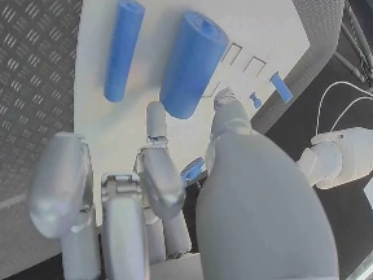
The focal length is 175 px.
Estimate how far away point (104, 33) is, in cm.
8.2
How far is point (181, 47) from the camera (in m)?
0.103
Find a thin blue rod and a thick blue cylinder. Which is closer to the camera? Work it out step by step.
Thin blue rod: pixel (123, 49), depth ≈ 7.9 cm
Thick blue cylinder: pixel (196, 64), depth ≈ 10.5 cm
Compare the depths: 7.9 < 10.5
Closer: thin blue rod
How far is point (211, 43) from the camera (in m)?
0.097
